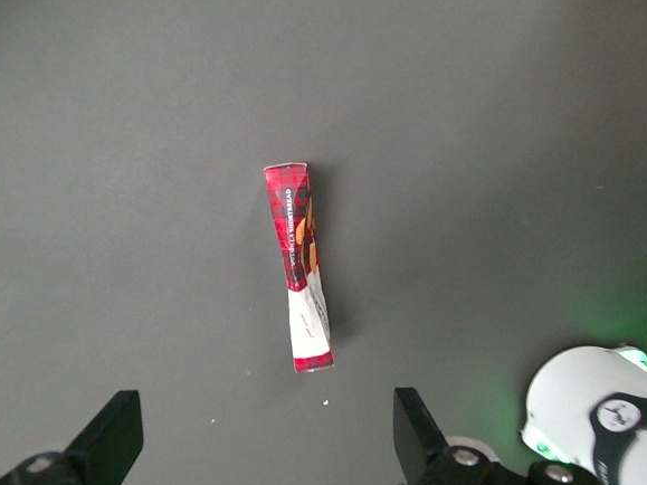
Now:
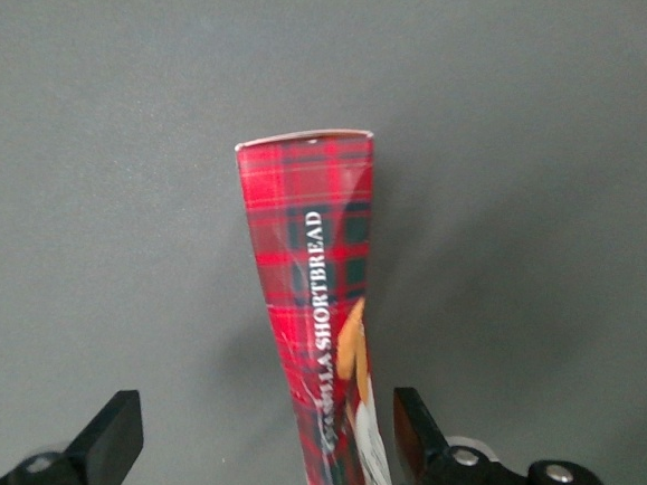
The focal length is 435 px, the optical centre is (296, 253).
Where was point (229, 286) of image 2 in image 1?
[251, 225]
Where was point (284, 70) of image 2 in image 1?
[276, 127]
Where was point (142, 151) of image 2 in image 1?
[212, 163]
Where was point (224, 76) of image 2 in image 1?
[249, 129]
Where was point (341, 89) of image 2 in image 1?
[302, 135]
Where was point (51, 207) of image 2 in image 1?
[170, 188]
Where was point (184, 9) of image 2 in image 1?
[232, 100]
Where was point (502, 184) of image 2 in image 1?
[376, 178]
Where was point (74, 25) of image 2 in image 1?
[183, 107]
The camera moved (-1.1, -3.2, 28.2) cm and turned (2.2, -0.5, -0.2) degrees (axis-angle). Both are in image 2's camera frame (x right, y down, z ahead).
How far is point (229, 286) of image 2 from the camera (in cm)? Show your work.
In image 1: (251, 225)
Lens distortion: small
Without the rotation = (251, 225) rotated by (-2.2, 0.5, 0.2) degrees = (255, 242)
Parallax in y = 242 - 286 = -44 px
Pixels from centre = 242 - 253 = -11 px
Depth = (focal length * move down - pixels from centre * move ahead) / parallax = (435 * (-3.2) - (-11) * 28.2) / (-44) = (-1392 - (-310.2)) / (-44) = -1081.8 / (-44) = 24.6 cm
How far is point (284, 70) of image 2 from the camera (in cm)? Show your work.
In image 1: (276, 127)
Lens distortion: small
Without the rotation = (276, 127) rotated by (-2.2, 0.5, 0.2) degrees = (280, 145)
Parallax in y = 145 - 70 = 75 px
Pixels from centre = 145 - 253 = -108 px
Depth = (focal length * move down - pixels from centre * move ahead) / parallax = (435 * (-3.2) - (-108) * 28.2) / 75 = (-1392 - (-3045.6)) / 75 = 1653.6 / 75 = 22.0 cm
